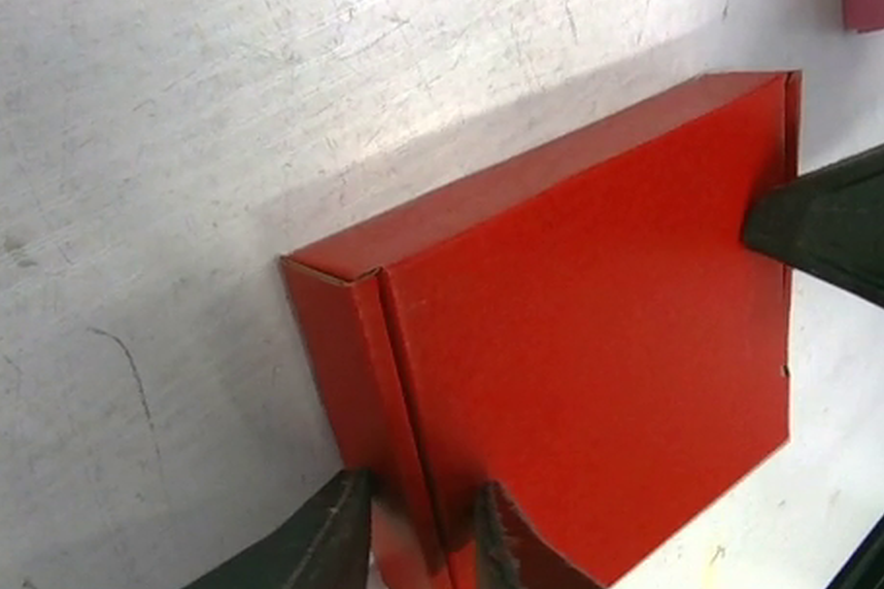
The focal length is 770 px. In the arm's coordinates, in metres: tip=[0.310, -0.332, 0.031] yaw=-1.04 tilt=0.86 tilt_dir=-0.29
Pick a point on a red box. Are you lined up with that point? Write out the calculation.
Red box: pixel (558, 327)
Where the gripper would land if lowered straight down: (419, 493)
Offset right in the picture ≈ 0.029 m
Offset up in the picture ≈ 0.029 m
Picture right, in the arm's axes = (cos(yaw), sin(yaw)) = (cos(-1.04), sin(-1.04)) = (0.506, -0.862)
Picture up, in the arm's axes = (-sin(yaw), cos(yaw)) = (0.862, 0.506)
Move = offset right · picture right + offset up · picture up = 0.029 · (0.506, -0.862) + 0.029 · (0.862, 0.506) = (0.040, -0.010) m
Target = tip + move = (0.310, -0.332) + (0.040, -0.010) = (0.350, -0.342) m
Length of the move = √(0.040² + (-0.010)²) = 0.041 m
Lined up (within 0.02 m)? 0.041 ≥ 0.02, so no
